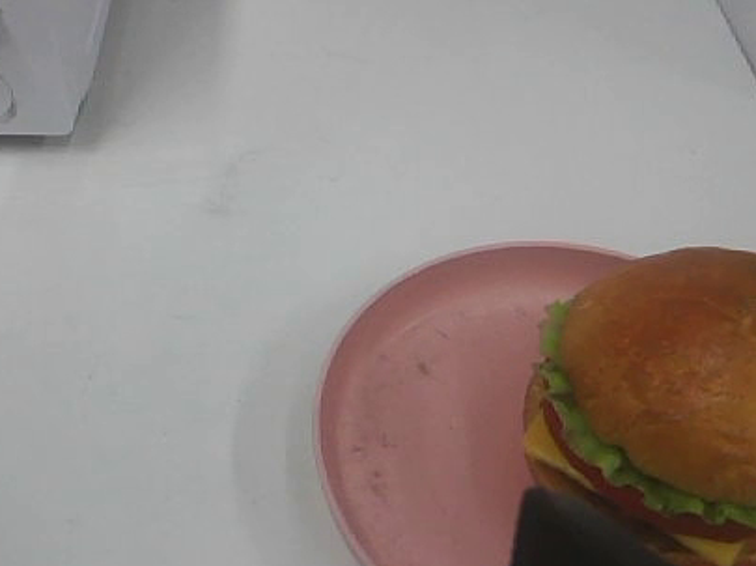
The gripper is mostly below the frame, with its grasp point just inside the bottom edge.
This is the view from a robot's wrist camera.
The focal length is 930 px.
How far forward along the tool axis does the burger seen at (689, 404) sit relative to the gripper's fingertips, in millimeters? 171 mm
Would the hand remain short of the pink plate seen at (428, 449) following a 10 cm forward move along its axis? yes
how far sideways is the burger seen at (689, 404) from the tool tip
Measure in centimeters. right: 15.0 cm
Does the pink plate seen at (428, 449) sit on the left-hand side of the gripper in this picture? no
